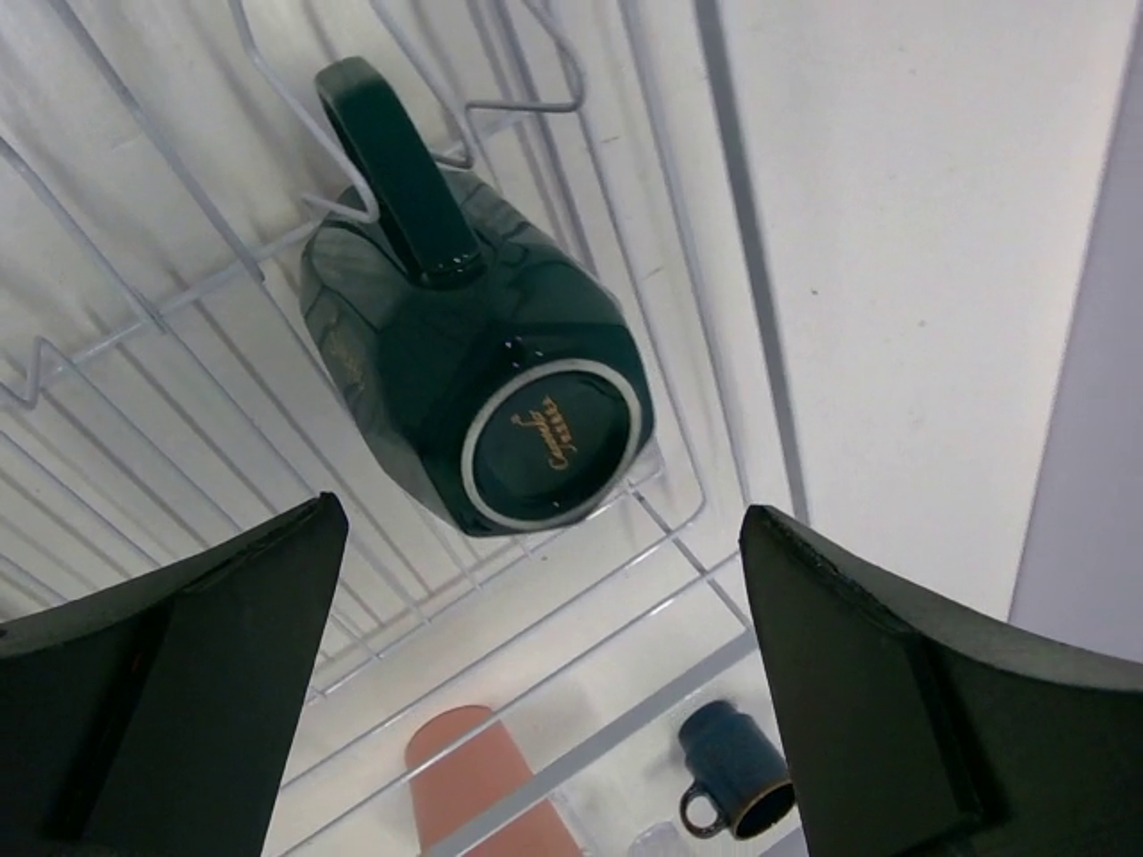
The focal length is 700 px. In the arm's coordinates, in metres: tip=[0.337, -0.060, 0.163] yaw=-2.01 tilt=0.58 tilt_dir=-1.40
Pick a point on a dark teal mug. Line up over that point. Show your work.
Dark teal mug: pixel (486, 366)
Spot straight below the gripper: (504, 468)
Error right in the picture ≈ -0.002 m
Error up in the picture ≈ 0.026 m
Picture right, in the arm's axes = (cos(yaw), sin(yaw)) = (cos(-2.01), sin(-2.01)) = (-0.425, -0.905)
Picture up, in the arm's axes = (-sin(yaw), cos(yaw)) = (0.905, -0.425)
Move = error right · picture right + error up · picture up = -0.002 · (-0.425, -0.905) + 0.026 · (0.905, -0.425) = (0.024, -0.009) m
Goal = tip + move = (0.337, -0.060) + (0.024, -0.009) = (0.361, -0.069) m
Distance to move = √(0.024² + (-0.009)²) = 0.026 m
Lined up already (within 0.02 m)? 0.026 ≥ 0.02, so no
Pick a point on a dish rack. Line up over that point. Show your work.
Dish rack: pixel (161, 436)
Spot straight below the gripper: (504, 468)
Error right in the picture ≈ -0.082 m
Error up in the picture ≈ -0.047 m, ignoring height (the point only appears above the landing spot because of the viewpoint)
Picture right, in the arm's axes = (cos(yaw), sin(yaw)) = (cos(-2.01), sin(-2.01)) = (-0.425, -0.905)
Picture up, in the arm's axes = (-sin(yaw), cos(yaw)) = (0.905, -0.425)
Move = error right · picture right + error up · picture up = -0.082 · (-0.425, -0.905) + (-0.047) · (0.905, -0.425) = (-0.008, 0.094) m
Goal = tip + move = (0.337, -0.060) + (-0.008, 0.094) = (0.329, 0.034) m
Distance to move = √((-0.008)² + 0.094²) = 0.094 m
Lined up already (within 0.02 m)? 0.094 ≥ 0.02, so no
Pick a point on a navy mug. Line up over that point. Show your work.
Navy mug: pixel (740, 772)
Spot straight below the gripper: (504, 468)
Error right in the picture ≈ 0.197 m
Error up in the picture ≈ -0.372 m
Picture right, in the arm's axes = (cos(yaw), sin(yaw)) = (cos(-2.01), sin(-2.01)) = (-0.425, -0.905)
Picture up, in the arm's axes = (-sin(yaw), cos(yaw)) = (0.905, -0.425)
Move = error right · picture right + error up · picture up = 0.197 · (-0.425, -0.905) + (-0.372) · (0.905, -0.425) = (-0.420, -0.020) m
Goal = tip + move = (0.337, -0.060) + (-0.420, -0.020) = (-0.083, -0.080) m
Distance to move = √((-0.420)² + (-0.020)²) = 0.420 m
Lined up already (within 0.02 m)? 0.420 ≥ 0.02, so no
